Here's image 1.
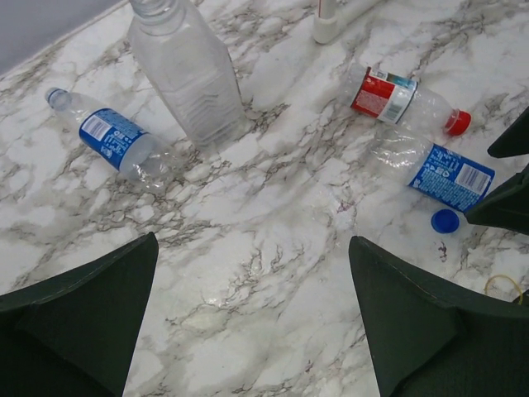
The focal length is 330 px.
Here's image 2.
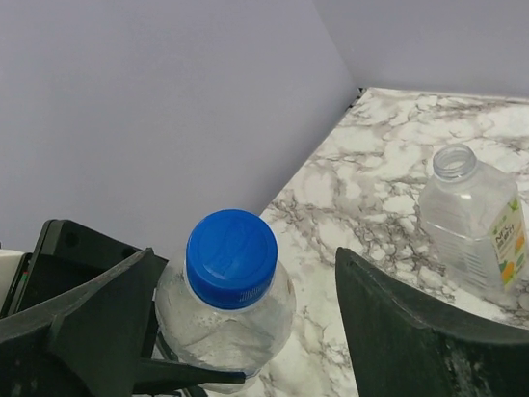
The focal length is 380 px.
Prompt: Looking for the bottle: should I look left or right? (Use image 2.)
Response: right

